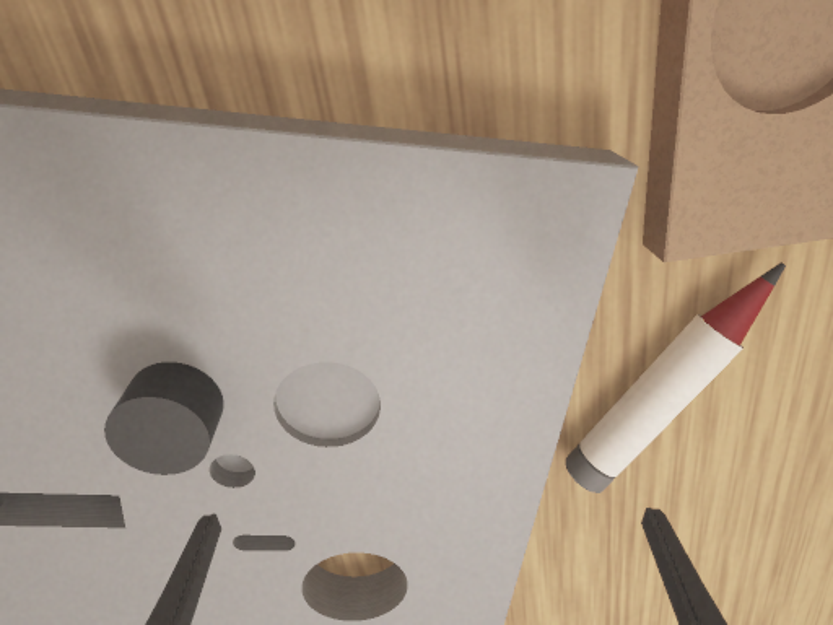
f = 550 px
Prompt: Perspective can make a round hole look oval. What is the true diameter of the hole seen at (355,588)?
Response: 36mm

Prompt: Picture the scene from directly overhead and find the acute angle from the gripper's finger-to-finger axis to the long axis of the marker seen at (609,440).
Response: 57°

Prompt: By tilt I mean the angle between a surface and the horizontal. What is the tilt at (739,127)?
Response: 0°

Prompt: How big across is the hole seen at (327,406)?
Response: 29mm

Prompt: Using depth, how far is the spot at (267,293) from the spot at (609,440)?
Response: 112mm

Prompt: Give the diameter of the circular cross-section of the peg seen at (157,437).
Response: 24mm

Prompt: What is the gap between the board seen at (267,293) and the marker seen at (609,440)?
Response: 10mm

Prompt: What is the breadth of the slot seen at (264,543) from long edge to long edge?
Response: 7mm

